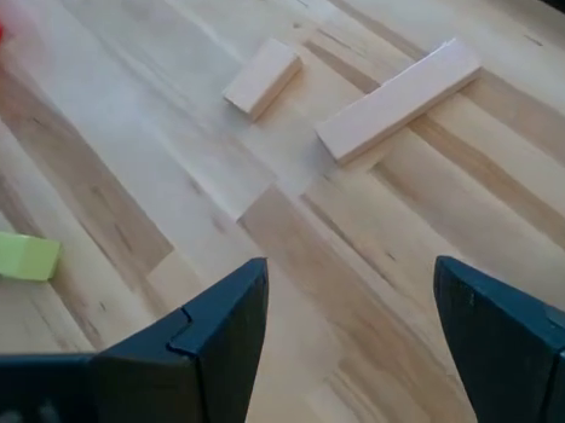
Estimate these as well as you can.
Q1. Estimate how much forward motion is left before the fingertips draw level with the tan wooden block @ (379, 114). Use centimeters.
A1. 18 centimeters.

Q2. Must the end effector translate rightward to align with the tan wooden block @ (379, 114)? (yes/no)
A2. yes

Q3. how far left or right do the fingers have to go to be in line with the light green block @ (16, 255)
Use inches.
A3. 9 inches left, approximately.

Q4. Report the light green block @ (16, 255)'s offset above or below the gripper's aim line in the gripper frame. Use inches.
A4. It's 3 inches down in the gripper's frame.

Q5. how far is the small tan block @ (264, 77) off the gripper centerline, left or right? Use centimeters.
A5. Probably 5 centimeters left.

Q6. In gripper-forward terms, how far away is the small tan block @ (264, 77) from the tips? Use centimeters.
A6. Still 21 centimeters.

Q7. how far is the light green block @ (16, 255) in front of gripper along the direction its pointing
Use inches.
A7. That'd be 6 inches.

